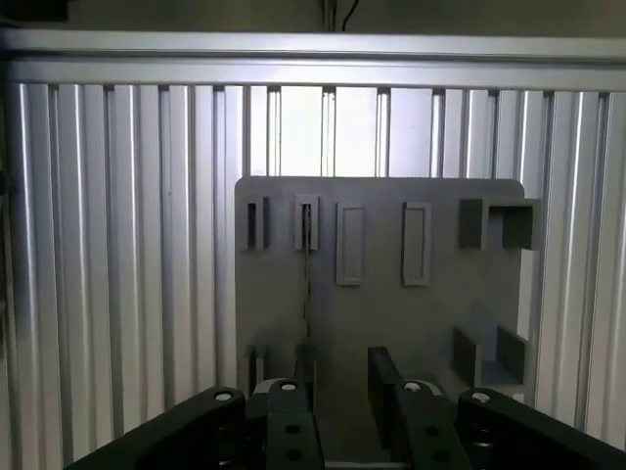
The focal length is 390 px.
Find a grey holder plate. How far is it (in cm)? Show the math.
Location: (416, 255)
Edges: (237, 318), (516, 320)
Size in pixels = √((516 - 237)² + (320 - 318)²) = 279 px
Real size ≈ 20.6 cm
Depth = focal length × real size / size in pixels = 390 × 20.6 / 279 = 28.8 cm
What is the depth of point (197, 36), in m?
0.273
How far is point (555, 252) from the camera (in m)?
0.286
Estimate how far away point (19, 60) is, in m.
0.277
